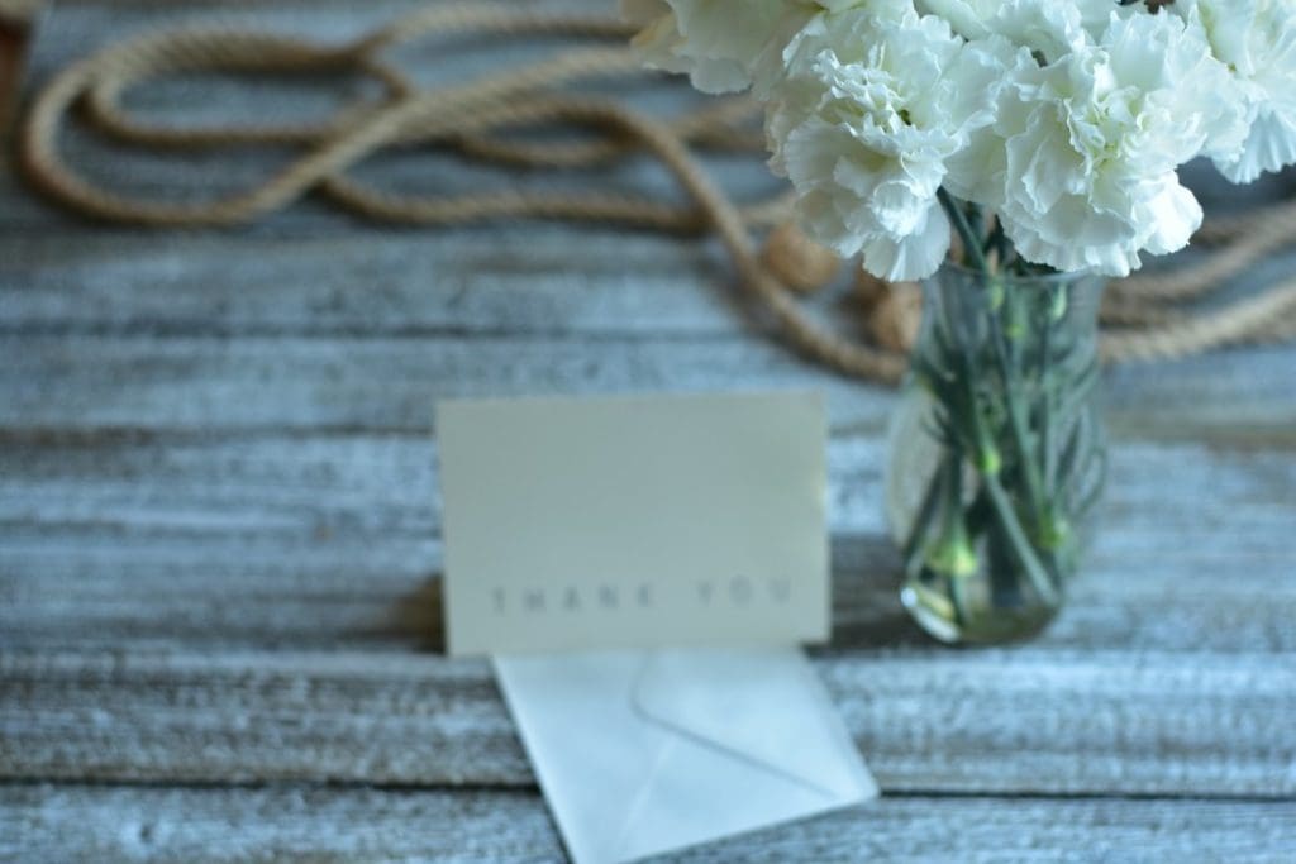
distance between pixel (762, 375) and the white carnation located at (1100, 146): 36.0 cm
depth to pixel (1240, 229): 113.0 cm
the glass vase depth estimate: 86.3 cm
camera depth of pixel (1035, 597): 91.0 cm
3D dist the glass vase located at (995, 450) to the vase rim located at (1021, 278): 7.4 cm
